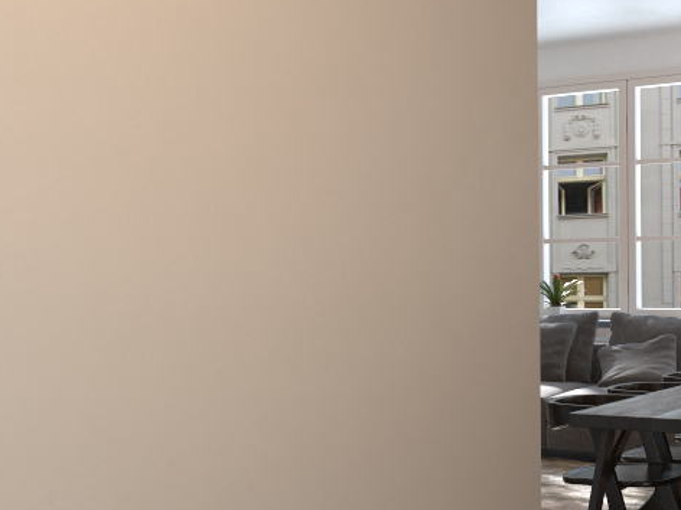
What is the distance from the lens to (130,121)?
170 cm

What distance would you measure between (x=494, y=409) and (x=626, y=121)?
670 cm

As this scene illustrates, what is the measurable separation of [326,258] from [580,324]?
6620mm

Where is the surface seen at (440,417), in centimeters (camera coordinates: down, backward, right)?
(31, -241, 19)

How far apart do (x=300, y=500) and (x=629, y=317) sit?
6.62 metres

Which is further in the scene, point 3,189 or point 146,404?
point 146,404

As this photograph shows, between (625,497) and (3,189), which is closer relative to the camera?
(3,189)

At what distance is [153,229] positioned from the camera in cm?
173

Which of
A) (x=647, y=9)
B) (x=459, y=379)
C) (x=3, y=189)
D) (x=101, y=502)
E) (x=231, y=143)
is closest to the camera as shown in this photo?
(x=3, y=189)

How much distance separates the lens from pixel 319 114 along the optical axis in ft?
6.83

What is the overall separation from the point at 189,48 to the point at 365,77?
0.47 meters

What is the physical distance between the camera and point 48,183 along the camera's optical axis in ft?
5.16

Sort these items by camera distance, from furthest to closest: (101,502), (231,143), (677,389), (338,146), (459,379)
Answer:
(677,389)
(459,379)
(338,146)
(231,143)
(101,502)

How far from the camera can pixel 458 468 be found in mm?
2463

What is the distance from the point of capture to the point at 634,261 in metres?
8.94

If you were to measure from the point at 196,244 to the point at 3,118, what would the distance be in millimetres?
387

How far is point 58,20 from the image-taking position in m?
1.59

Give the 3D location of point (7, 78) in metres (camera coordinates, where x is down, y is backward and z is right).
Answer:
(-0.21, -1.52, -0.40)

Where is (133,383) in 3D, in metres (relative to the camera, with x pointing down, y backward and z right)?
(0.17, -1.69, -0.28)

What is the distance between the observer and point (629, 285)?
8.95 meters

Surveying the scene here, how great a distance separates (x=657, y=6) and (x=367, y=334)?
640 cm

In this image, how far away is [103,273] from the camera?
5.41ft
